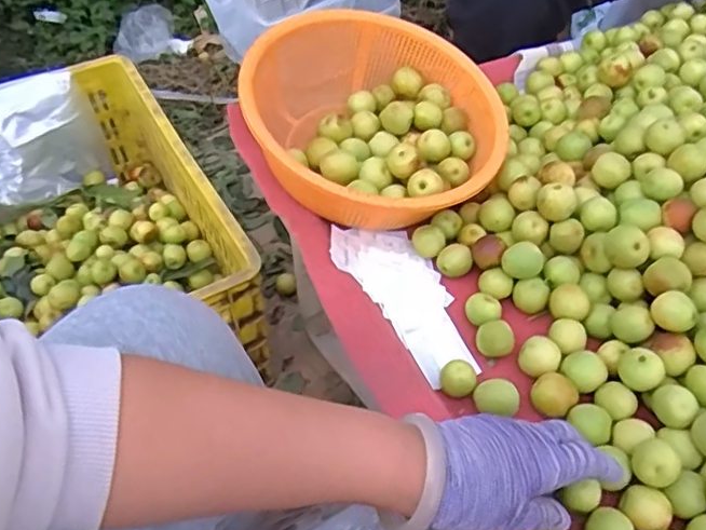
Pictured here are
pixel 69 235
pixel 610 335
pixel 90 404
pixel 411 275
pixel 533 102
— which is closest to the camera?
pixel 90 404

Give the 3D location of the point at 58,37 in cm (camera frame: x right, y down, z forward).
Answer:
(-79.6, -61.7, 170.5)

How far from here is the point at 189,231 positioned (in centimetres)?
91.5

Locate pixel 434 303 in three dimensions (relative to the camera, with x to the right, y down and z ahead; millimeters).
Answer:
(76, 36, 578)

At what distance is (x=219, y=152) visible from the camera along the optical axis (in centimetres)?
130.7

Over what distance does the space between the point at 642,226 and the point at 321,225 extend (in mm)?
294

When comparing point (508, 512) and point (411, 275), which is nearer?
point (508, 512)

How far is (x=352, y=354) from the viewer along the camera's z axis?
1.615 feet

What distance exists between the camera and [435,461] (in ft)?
1.197

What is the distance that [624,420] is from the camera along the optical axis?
486 millimetres

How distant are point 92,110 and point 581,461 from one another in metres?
0.952

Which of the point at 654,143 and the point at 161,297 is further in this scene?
the point at 654,143

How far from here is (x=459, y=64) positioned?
0.680 metres

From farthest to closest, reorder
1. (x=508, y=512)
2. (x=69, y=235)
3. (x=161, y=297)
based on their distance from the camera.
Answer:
(x=69, y=235) → (x=161, y=297) → (x=508, y=512)

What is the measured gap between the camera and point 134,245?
2.983 feet

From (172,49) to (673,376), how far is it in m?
1.524

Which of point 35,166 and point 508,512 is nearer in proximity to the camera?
point 508,512

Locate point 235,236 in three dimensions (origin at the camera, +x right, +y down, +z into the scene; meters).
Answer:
(-0.143, -0.035, 0.770)

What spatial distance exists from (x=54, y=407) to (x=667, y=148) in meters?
0.547

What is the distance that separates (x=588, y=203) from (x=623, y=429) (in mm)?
206

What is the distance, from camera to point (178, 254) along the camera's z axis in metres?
0.906

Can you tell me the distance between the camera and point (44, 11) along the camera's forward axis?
1688 mm

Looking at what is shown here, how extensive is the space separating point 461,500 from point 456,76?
1.558 ft
